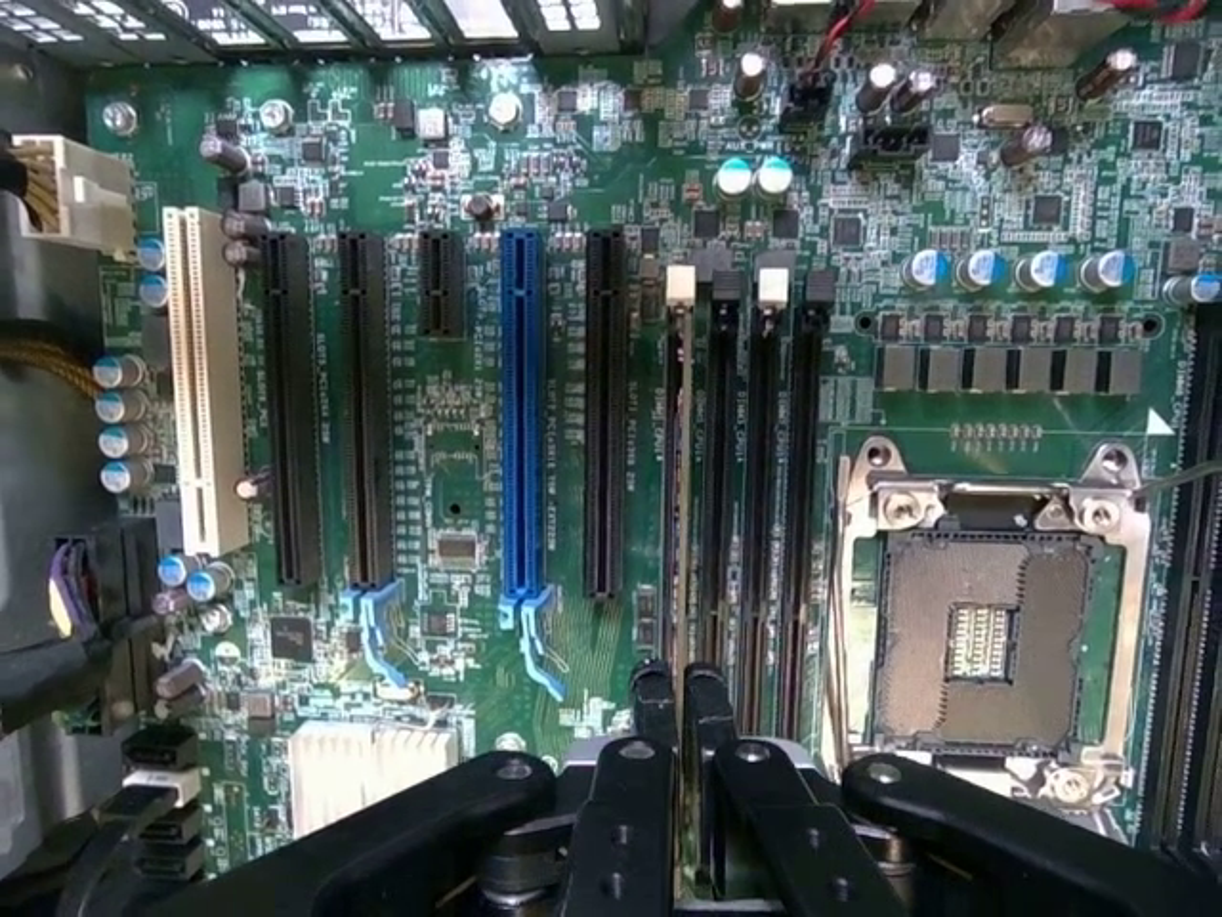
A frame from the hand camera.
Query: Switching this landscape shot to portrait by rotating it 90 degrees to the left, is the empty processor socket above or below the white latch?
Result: Above
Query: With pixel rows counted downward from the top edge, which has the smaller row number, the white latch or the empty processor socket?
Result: The white latch
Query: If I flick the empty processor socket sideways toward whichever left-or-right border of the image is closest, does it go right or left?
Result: Right
